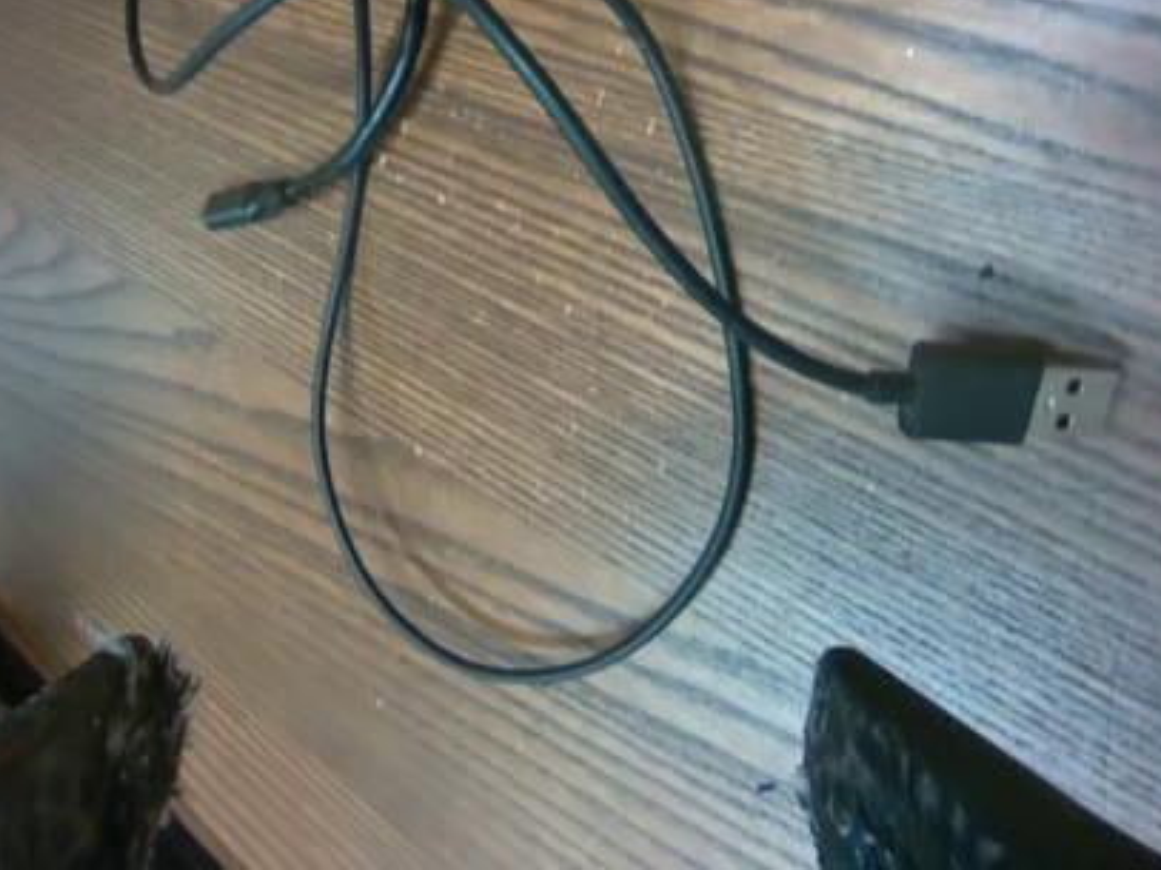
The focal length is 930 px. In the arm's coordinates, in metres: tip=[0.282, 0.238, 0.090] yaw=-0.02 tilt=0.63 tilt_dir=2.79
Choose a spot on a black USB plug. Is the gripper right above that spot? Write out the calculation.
Black USB plug: at (1014, 395)
Going straight down, the gripper lands at: (811, 434)
Error right in the picture ≈ 0.034 m
Error up in the picture ≈ 0.017 m
Picture right, in the arm's axes = (cos(yaw), sin(yaw)) = (cos(-0.02), sin(-0.02)) = (1.000, -0.020)
Picture up, in the arm's axes = (-sin(yaw), cos(yaw)) = (0.020, 1.000)
Move = error right * picture right + error up * picture up = 0.034 * (1.000, -0.020) + 0.017 * (0.020, 1.000) = (0.034, 0.016) m
Target = tip + move = (0.282, 0.238) + (0.034, 0.016) = (0.316, 0.254) m
Length of the move = sqrt(0.034^2 + 0.016^2) = 0.038 m
Lined up (within 0.02 m)? 0.038 >= 0.02, so no
